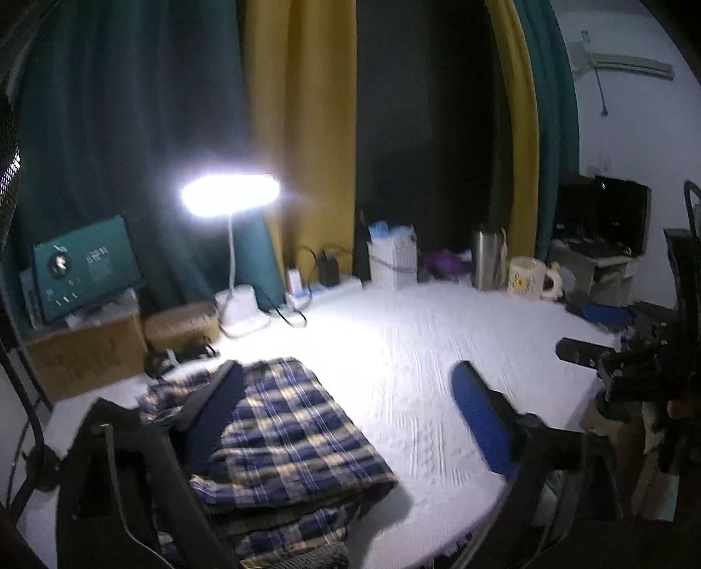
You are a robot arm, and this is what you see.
The distance separating the white basket at pixel column 393, row 263 and the power strip at pixel column 349, row 283 is roughly 12.3 cm.
Between the power strip at pixel column 349, row 283 and the white textured cover at pixel column 383, row 352, the one that lies farther from the camera is the power strip.
Width-wise, the white basket at pixel column 393, row 263 comes in at 12.1 cm.
